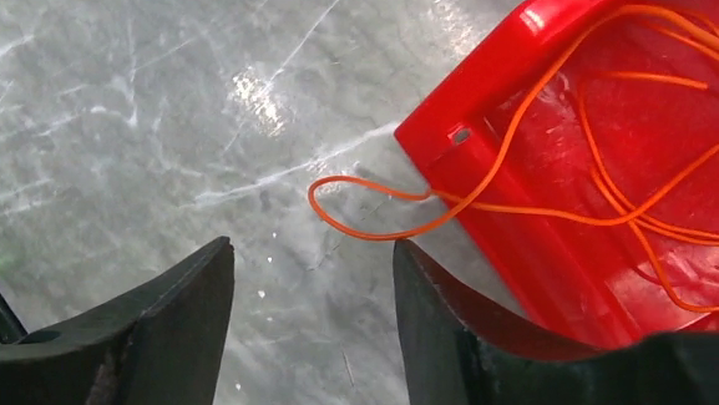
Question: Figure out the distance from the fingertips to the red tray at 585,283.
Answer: Approximately 7.7 centimeters.

